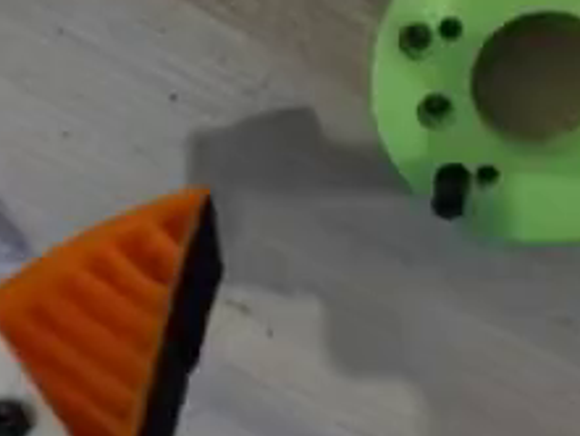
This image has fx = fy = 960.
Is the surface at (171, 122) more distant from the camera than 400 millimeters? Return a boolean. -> False
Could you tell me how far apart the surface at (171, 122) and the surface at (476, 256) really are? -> Approx. 95 millimeters.
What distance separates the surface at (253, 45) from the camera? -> Approx. 266 millimeters.
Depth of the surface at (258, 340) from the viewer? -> Approx. 294 millimeters.
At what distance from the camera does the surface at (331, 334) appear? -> Approx. 290 millimeters.
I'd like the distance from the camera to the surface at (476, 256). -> Approx. 275 millimeters.
